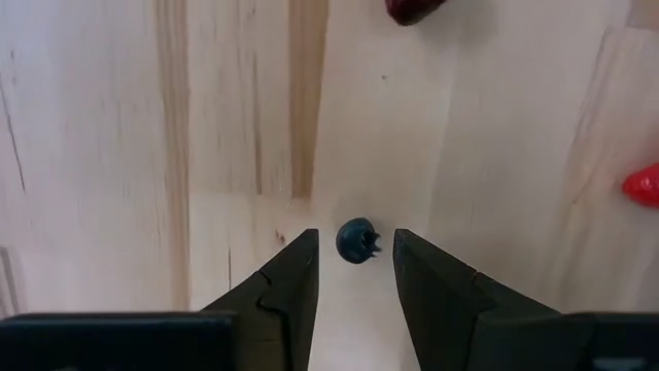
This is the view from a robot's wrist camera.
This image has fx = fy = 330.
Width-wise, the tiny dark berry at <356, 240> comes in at 15 millimetres.
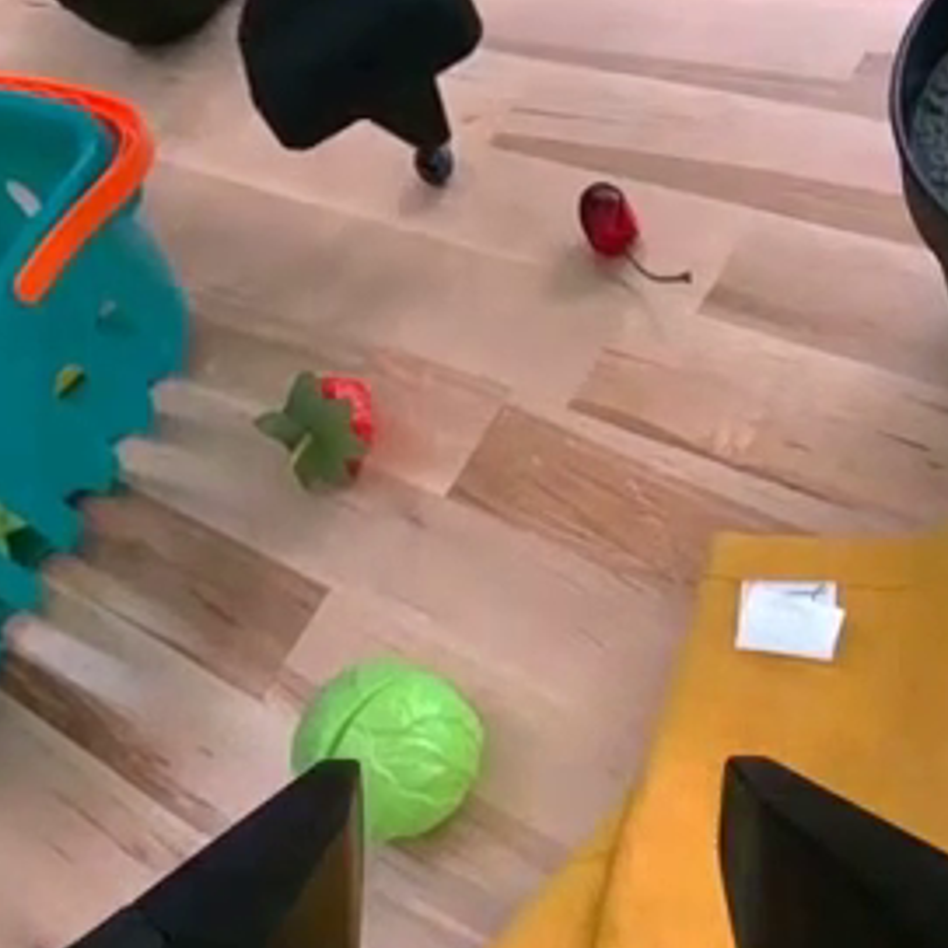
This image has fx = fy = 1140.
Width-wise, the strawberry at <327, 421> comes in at 31 millimetres.
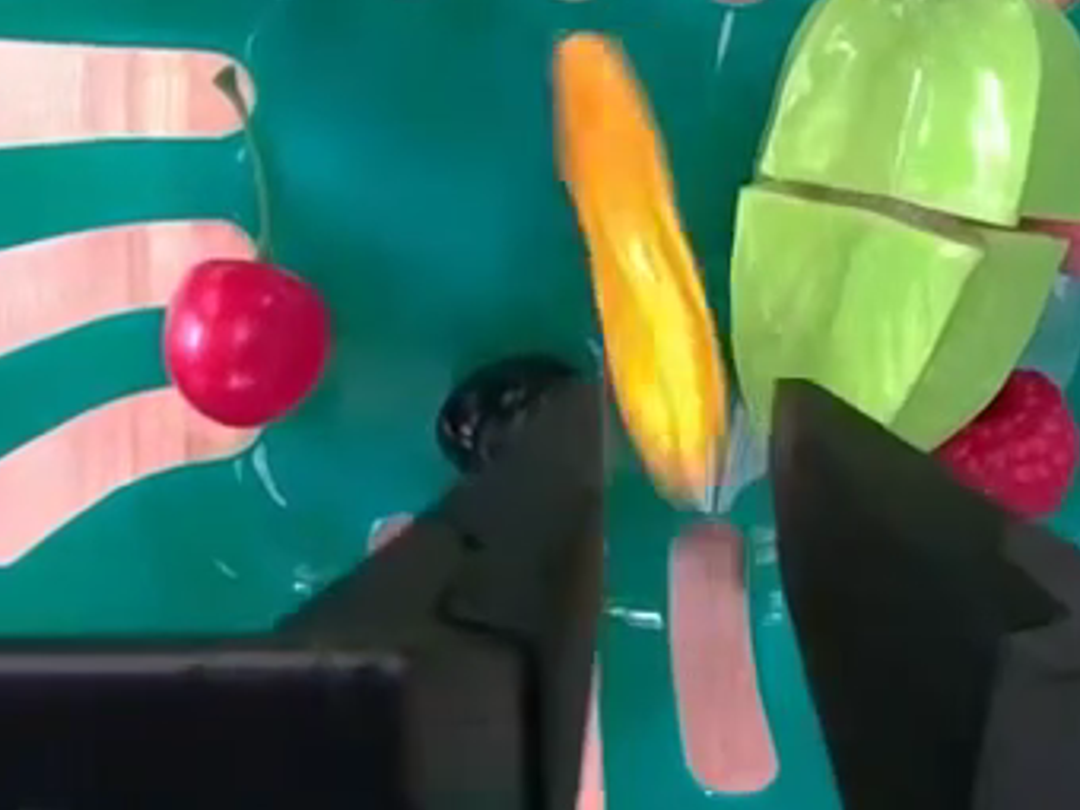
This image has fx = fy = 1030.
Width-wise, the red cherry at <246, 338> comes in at 25 millimetres.
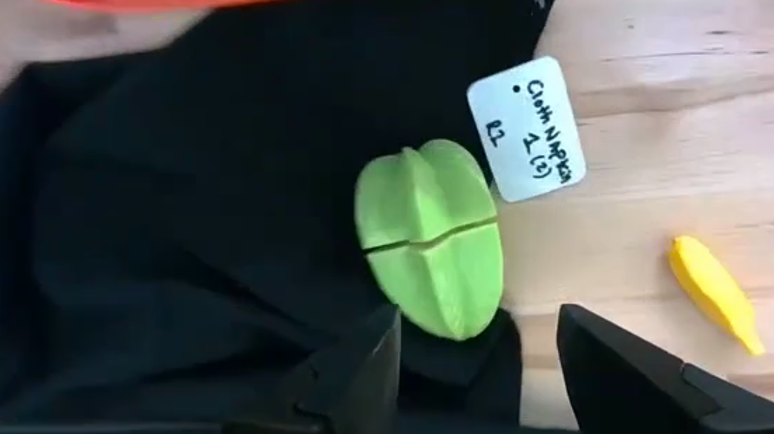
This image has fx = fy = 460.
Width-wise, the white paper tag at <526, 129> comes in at 36 millimetres.
